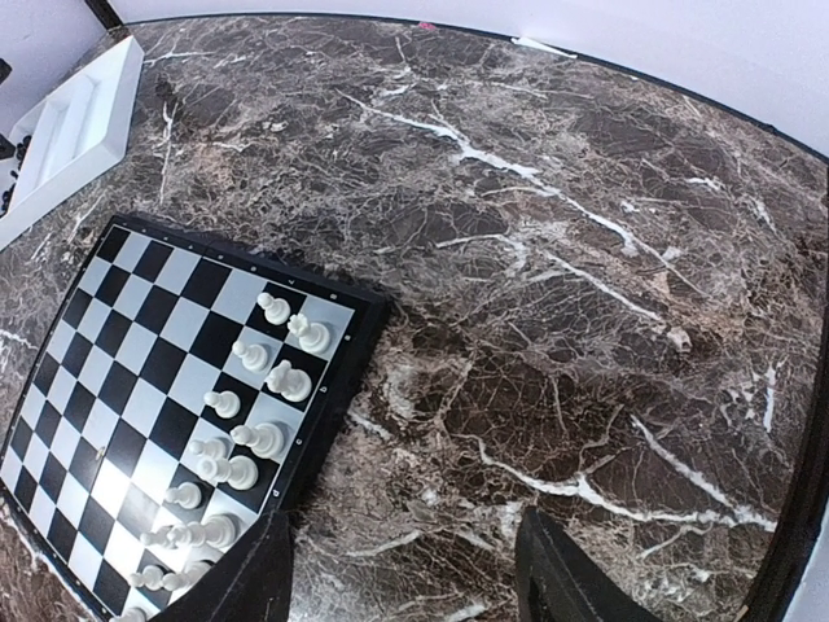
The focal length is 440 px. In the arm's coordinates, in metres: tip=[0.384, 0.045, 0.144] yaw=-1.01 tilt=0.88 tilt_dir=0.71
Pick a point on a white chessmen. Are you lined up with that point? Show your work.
White chessmen: at (286, 381)
Where the gripper would land if lowered straight down: (449, 514)
Gap right in the picture ≈ -0.077 m
Gap up in the picture ≈ 0.065 m
Picture right, in the arm's axes = (cos(yaw), sin(yaw)) = (cos(-1.01), sin(-1.01)) = (0.532, -0.847)
Picture up, in the arm's axes = (-sin(yaw), cos(yaw)) = (0.847, 0.532)
Move = gap right × picture right + gap up × picture up = -0.077 × (0.532, -0.847) + 0.065 × (0.847, 0.532) = (0.014, 0.100) m
Target = tip + move = (0.384, 0.045) + (0.014, 0.100) = (0.398, 0.145) m
Distance to move = √(0.014² + 0.100²) = 0.101 m
Lined up (within 0.02 m)? 0.101 ≥ 0.02, so no
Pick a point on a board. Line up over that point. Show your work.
Board: at (159, 303)
Where the gripper would land if lowered straight down: (449, 514)
Gap right in the picture ≈ -0.197 m
Gap up in the picture ≈ 0.130 m
Picture right, in the arm's axes = (cos(yaw), sin(yaw)) = (cos(-1.01), sin(-1.01)) = (0.532, -0.847)
Picture up, in the arm's axes = (-sin(yaw), cos(yaw)) = (0.847, 0.532)
Move = gap right × picture right + gap up × picture up = -0.197 × (0.532, -0.847) + 0.130 × (0.847, 0.532) = (0.005, 0.236) m
Target = tip + move = (0.384, 0.045) + (0.005, 0.236) = (0.389, 0.281) m
Distance to move = √(0.005² + 0.236²) = 0.236 m
Already lined up (within 0.02 m)? 0.236 ≥ 0.02, so no
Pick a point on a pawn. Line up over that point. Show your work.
Pawn: at (226, 402)
Where the gripper would land if lowered straight down: (449, 514)
Gap right in the picture ≈ -0.121 m
Gap up in the picture ≈ 0.057 m
Picture right, in the arm's axes = (cos(yaw), sin(yaw)) = (cos(-1.01), sin(-1.01)) = (0.532, -0.847)
Picture up, in the arm's axes = (-sin(yaw), cos(yaw)) = (0.847, 0.532)
Move = gap right × picture right + gap up × picture up = -0.121 × (0.532, -0.847) + 0.057 × (0.847, 0.532) = (-0.016, 0.133) m
Target = tip + move = (0.384, 0.045) + (-0.016, 0.133) = (0.368, 0.178) m
Distance to move = √((-0.016)² + 0.133²) = 0.134 m
Already lined up (within 0.02 m)? 0.134 ≥ 0.02, so no
